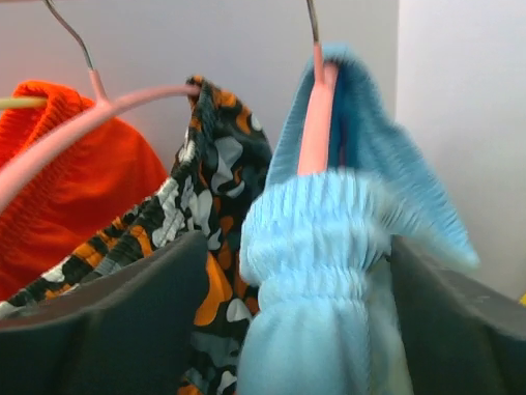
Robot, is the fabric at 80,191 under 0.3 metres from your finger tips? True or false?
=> true
